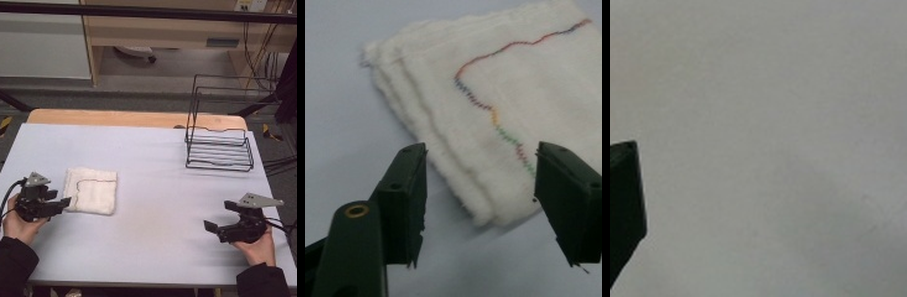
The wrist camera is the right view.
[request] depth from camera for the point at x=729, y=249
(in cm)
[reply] 15.3 centimetres
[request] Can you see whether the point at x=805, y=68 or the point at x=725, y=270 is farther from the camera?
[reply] the point at x=805, y=68
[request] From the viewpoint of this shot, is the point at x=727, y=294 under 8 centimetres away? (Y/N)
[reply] N
